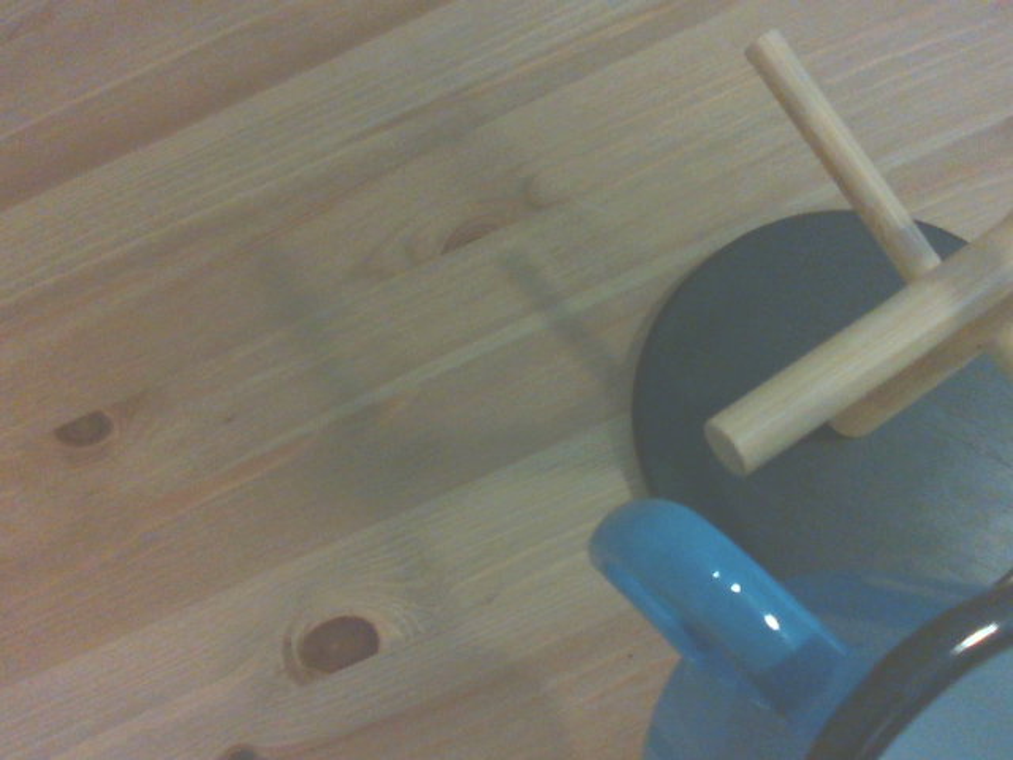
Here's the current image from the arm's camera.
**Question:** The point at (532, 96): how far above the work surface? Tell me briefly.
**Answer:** The point at (532, 96) is 0.0cm above the work surface.

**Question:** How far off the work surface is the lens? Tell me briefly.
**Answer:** The lens's height over the work surface is 37.4cm.

